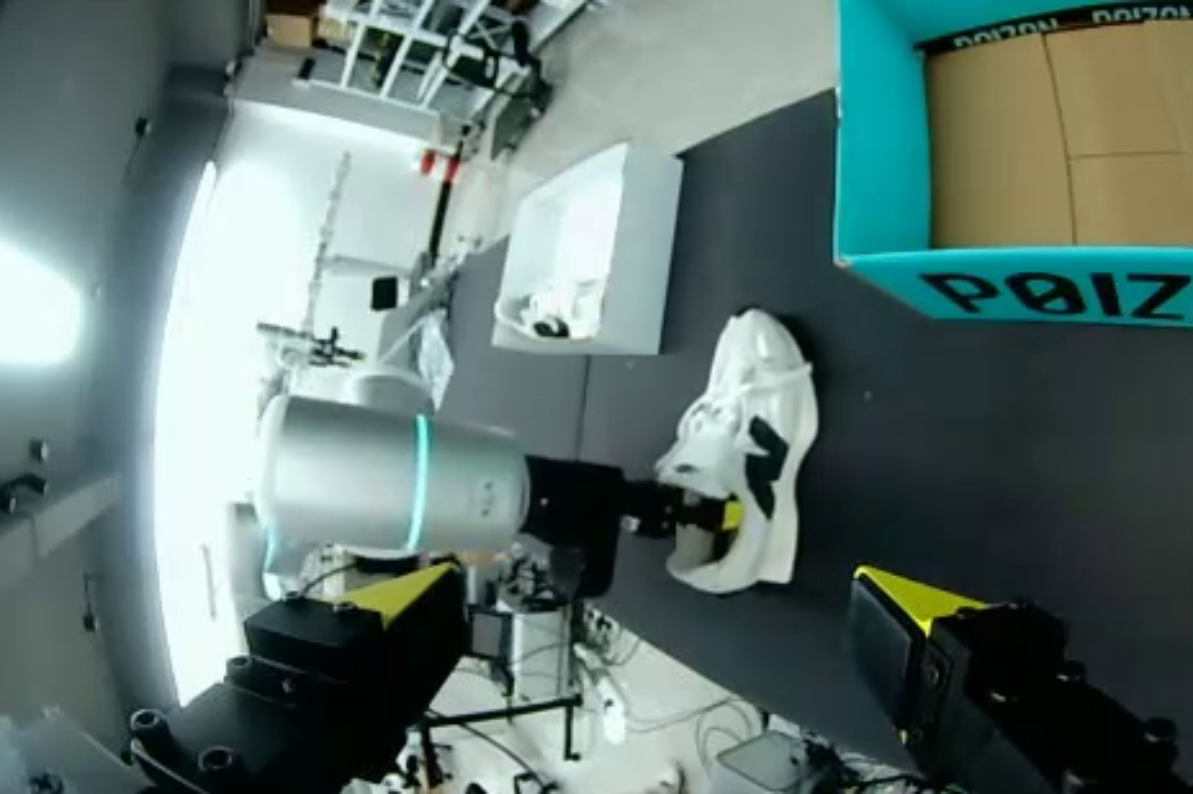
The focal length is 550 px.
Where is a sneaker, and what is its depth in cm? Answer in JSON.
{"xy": [749, 427], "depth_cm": 50.5}
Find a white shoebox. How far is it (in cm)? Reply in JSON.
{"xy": [595, 229], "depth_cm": 89.4}
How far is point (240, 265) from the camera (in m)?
3.67
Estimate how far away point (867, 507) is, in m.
0.47
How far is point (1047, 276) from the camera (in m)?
0.26
